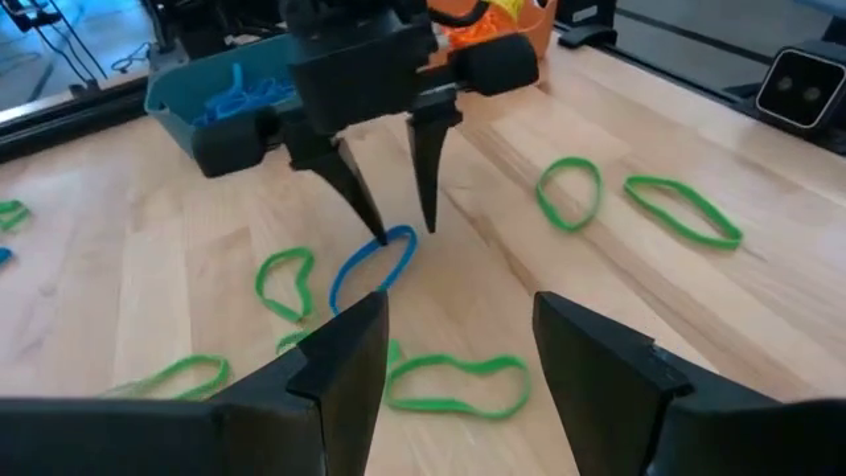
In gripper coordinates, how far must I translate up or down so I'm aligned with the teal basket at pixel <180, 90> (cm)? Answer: 5.3cm up.
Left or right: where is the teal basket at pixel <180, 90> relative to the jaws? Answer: Left.
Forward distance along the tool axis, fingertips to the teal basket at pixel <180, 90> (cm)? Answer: 35.3cm.
